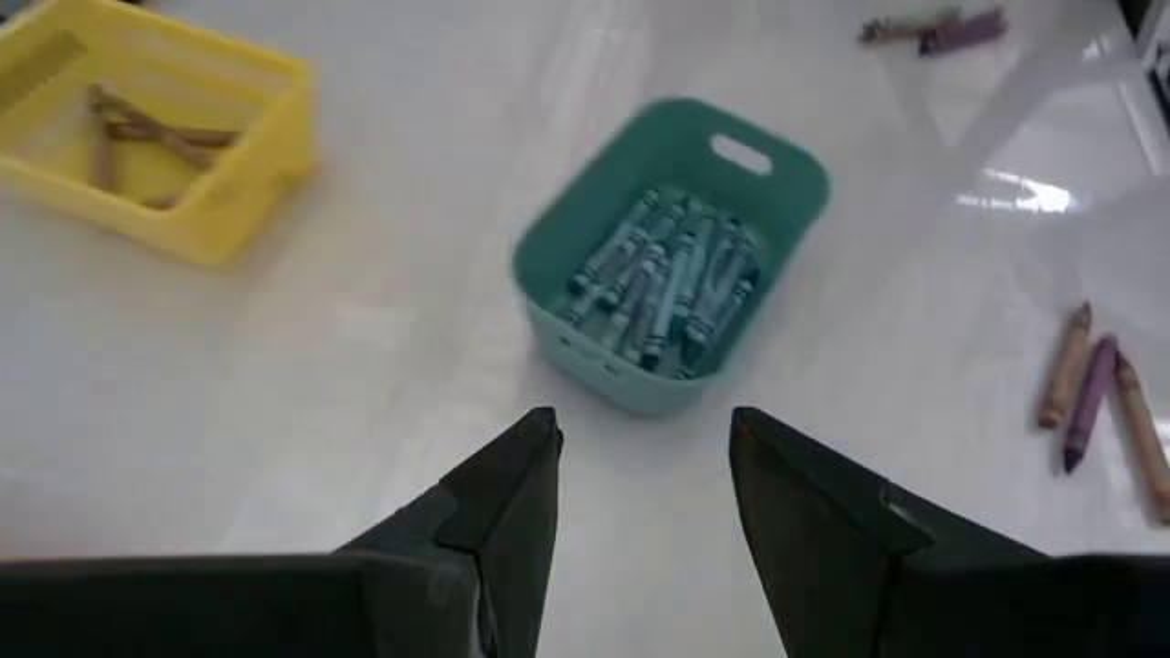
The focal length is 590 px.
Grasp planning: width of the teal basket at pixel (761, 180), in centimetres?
Around 11.4 centimetres, I'd say.
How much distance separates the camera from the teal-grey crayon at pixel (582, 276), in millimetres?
I'd say 304 millimetres.
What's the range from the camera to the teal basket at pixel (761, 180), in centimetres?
It's roughly 32.1 centimetres from the lens.
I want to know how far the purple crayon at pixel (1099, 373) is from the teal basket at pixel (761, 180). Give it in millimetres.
About 203 millimetres, straight-line.
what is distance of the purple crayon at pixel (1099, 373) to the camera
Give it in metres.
Maybe 0.306 metres.
